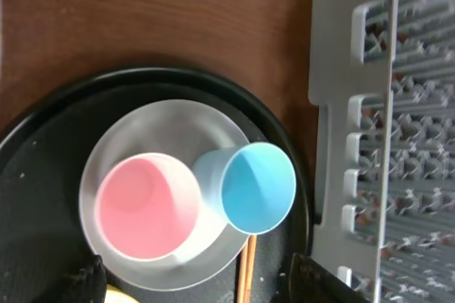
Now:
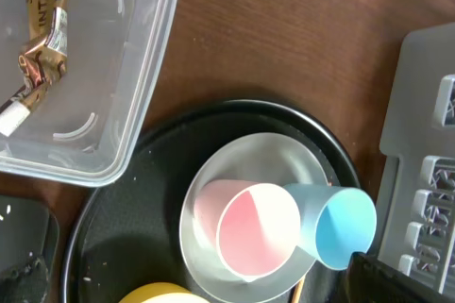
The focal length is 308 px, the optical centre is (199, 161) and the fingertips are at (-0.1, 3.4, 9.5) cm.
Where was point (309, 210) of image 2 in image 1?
[215, 176]
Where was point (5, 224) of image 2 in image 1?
out of view
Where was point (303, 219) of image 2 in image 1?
[209, 186]
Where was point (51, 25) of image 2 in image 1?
out of view
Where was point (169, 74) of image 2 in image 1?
[40, 53]
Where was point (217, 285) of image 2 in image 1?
[146, 275]
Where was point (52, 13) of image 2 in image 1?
out of view
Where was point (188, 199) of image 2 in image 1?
[87, 188]
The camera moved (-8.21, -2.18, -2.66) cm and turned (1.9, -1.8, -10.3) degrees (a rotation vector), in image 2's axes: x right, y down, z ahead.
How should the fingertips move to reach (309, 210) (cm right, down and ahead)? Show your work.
Match in image 1: (215, 176)
Lens distortion: small
Without the rotation = (215, 176) rotated by (-1.9, 1.8, 10.3) degrees = (221, 190)
Parallax in x = 221 - 309 = -88 px
Pixels from centre = 221 - 199 = 22 px
Depth = (focal length * move right - pixels from centre * move ahead) / parallax = (308 * (-8.21) - 22 * (-2.66)) / (-88) = (-2528.68 - (-58.52)) / (-88) = -2470.16 / (-88) = 28.1 cm
Right of the camera = (x - centre x) * depth / focal length = (309 - 199) * 28.1 / 308 = 10.0 cm
Down from the camera = (y - centre y) * depth / focal length = (210 - 161) * 28.1 / 308 = 4.5 cm
Offset = (right, down, depth) - fingertips = (10.0, 4.5, 28.1) - (-0.1, 3.4, 9.5) = (10.1, 1.1, 18.6) cm
Between the fingers? no
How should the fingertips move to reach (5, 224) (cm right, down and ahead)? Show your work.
Match in image 1: out of view, so can't triangulate
Depth by eye ~ 25.4 cm
Right of the camera ~ -16.3 cm
Down from the camera ~ 5.2 cm
Offset = (right, down, depth) - fingertips = (-16.3, 5.2, 25.4) - (-0.1, 3.4, 9.5) = (-16.2, 1.8, 15.9) cm
Between the fingers? no
